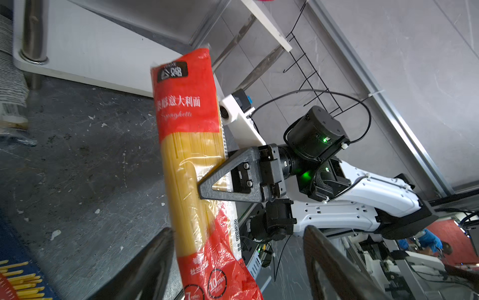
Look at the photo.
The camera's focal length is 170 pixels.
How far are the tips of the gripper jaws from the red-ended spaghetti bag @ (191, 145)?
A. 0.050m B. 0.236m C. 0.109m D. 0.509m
C
